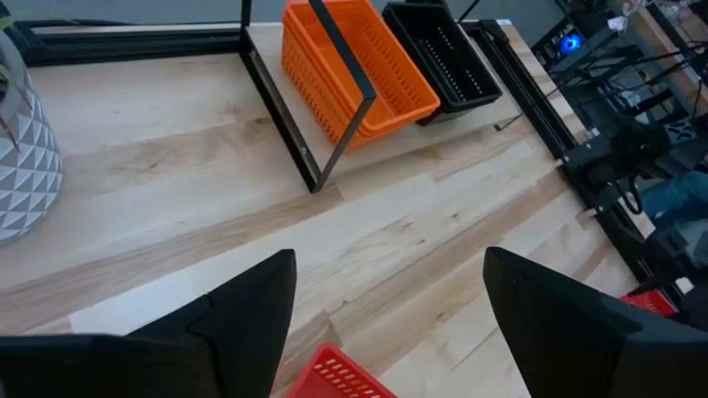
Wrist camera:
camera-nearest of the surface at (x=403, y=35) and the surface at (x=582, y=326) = surface at (x=582, y=326)
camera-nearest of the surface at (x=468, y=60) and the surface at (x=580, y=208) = surface at (x=468, y=60)
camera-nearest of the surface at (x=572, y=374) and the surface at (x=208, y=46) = surface at (x=572, y=374)
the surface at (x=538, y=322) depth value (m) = 0.08
